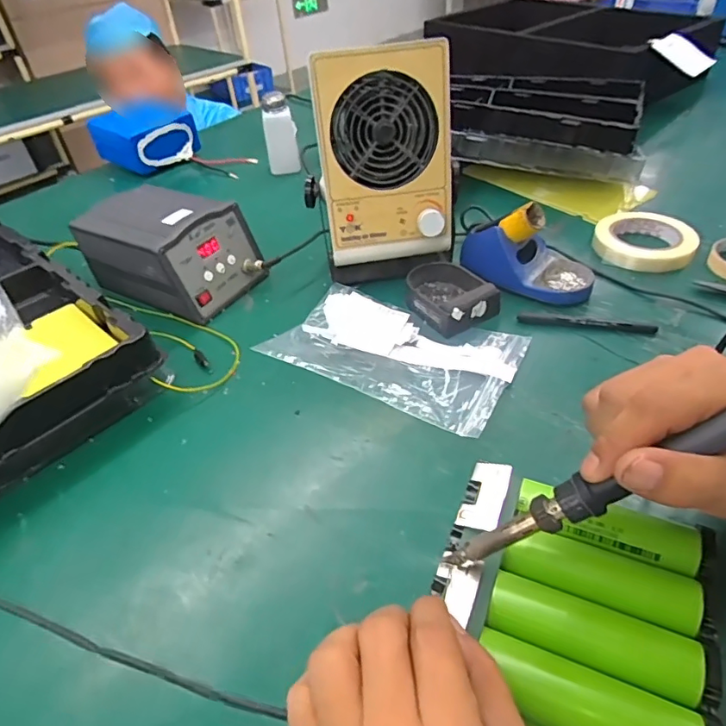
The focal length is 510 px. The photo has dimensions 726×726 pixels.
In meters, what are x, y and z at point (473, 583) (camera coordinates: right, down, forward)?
(0.062, 0.124, 0.289)

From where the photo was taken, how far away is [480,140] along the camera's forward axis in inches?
29.89

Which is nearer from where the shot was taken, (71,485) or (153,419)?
(71,485)

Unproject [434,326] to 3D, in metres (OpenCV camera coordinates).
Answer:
(0.079, -0.040, 0.560)

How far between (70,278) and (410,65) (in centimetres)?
42.4

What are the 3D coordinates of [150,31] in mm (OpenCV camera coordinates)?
(-473, -738, 1143)

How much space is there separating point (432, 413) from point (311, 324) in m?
0.187

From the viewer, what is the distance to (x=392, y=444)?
454 mm

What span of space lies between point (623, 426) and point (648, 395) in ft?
0.058

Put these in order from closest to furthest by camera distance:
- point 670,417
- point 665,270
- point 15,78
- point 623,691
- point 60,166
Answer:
1. point 670,417
2. point 623,691
3. point 665,270
4. point 15,78
5. point 60,166

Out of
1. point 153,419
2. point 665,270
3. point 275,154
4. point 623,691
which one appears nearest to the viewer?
point 623,691

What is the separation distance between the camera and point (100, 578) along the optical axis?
38.4 cm

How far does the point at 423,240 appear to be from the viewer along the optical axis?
587 millimetres

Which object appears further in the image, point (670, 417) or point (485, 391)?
point (485, 391)

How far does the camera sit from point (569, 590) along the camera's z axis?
11.46 inches

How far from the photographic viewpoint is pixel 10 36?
2023 millimetres

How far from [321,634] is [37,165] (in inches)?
102.04

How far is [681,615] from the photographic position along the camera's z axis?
0.272 m

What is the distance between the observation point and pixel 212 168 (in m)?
0.942

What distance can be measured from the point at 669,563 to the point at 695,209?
1.948ft

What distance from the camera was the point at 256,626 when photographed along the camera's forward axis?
0.342 m

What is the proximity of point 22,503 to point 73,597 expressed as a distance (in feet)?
0.372

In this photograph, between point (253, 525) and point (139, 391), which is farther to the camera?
point (139, 391)
